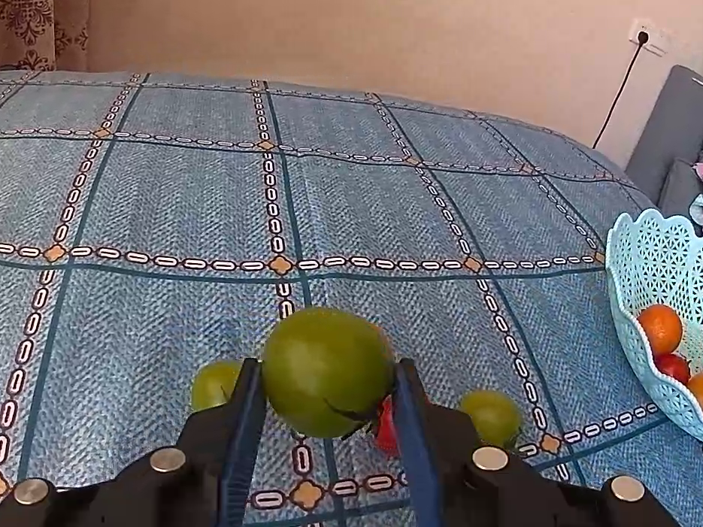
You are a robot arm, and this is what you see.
With only the camera's flash as light, would the orange at (x=662, y=326) receive less flash light than the green fruit at (x=328, y=363)?

yes

To slide the green fruit at (x=328, y=363) until it touches the orange at (x=662, y=326), which way, left or right, must the green fruit at (x=328, y=363) be pushed as seen in the image?

right

If a sensor reports each object's distance from the lens in meters, which reading would be lower, the orange at (x=662, y=326) or the green fruit at (x=328, y=363)?

the green fruit

From the viewpoint of someone looking back toward the camera, is the green tomato at (x=215, y=380) on their right or left?

right

To reach the green tomato at (x=215, y=380) from the image centre, should the gripper move away from or towards the image's left edge?

towards

When pixel columns are numbered from the right, which object has the smaller column index, the orange at (x=662, y=326) or the green fruit at (x=328, y=363)?

the orange

